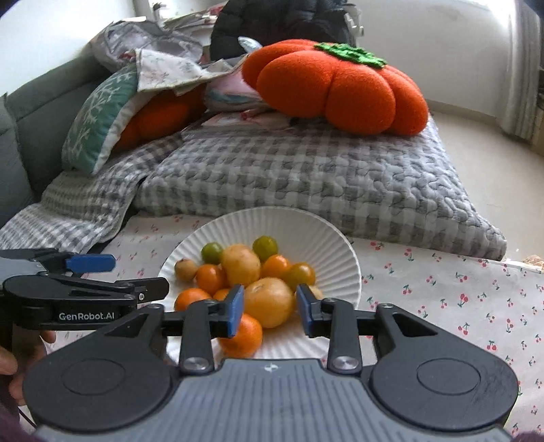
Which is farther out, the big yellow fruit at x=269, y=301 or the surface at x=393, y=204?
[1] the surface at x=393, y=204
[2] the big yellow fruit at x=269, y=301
1
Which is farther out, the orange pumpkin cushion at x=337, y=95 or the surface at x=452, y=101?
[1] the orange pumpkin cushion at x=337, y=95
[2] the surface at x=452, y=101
2
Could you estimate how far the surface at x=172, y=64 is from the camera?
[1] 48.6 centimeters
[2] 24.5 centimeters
1
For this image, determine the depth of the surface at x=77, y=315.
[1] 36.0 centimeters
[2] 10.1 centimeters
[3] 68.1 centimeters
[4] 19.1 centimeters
2
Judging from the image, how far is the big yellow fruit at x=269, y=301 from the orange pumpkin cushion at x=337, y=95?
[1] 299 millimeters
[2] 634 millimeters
1
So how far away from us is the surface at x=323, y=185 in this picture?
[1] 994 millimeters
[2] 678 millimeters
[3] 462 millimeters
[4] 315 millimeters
4
